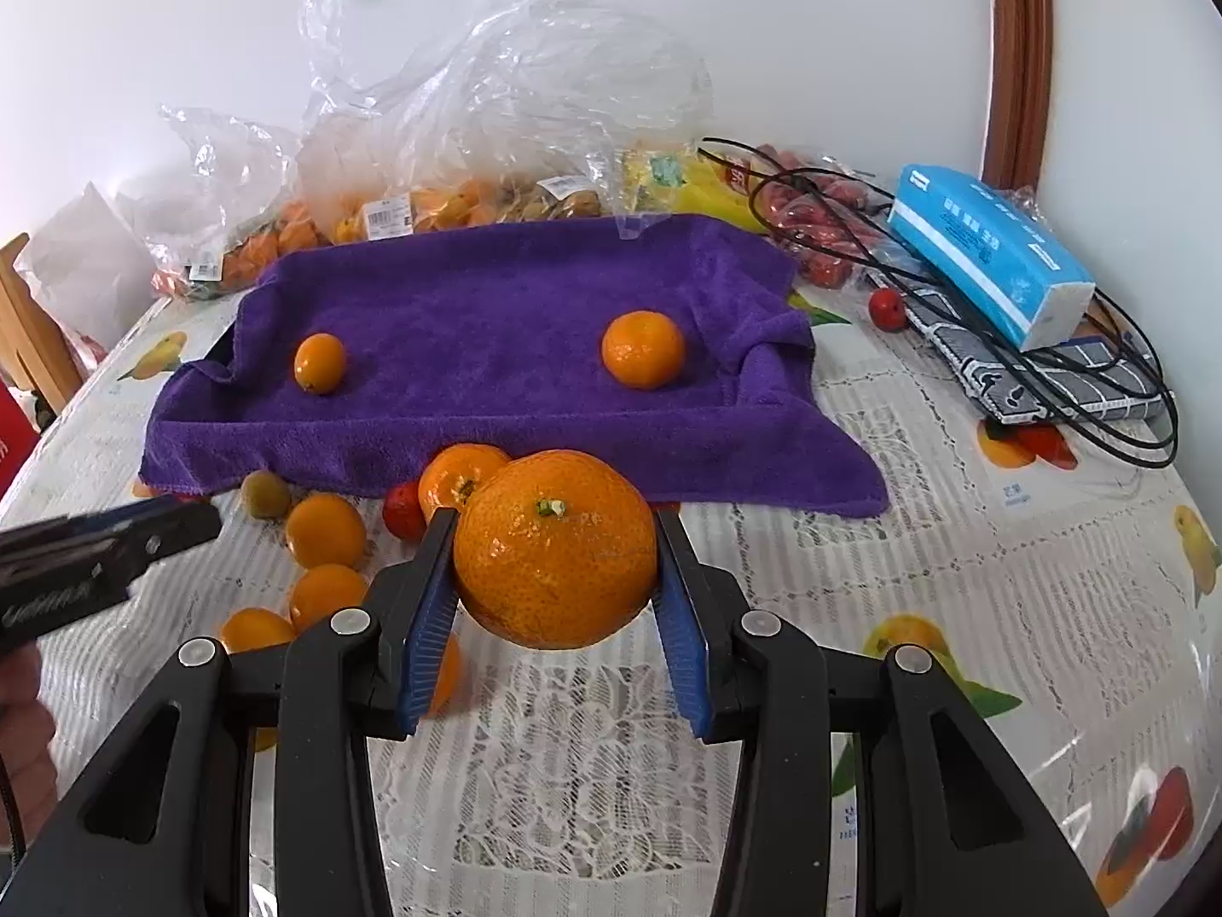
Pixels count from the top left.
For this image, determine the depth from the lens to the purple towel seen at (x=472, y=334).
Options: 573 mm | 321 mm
321 mm
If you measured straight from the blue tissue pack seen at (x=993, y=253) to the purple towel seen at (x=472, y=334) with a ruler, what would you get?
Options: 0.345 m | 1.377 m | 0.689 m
0.345 m
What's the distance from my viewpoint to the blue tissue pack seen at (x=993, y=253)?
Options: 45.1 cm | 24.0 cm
24.0 cm
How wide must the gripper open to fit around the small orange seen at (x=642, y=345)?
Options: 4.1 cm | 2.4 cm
4.1 cm
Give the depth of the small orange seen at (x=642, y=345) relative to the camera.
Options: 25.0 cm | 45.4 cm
25.0 cm
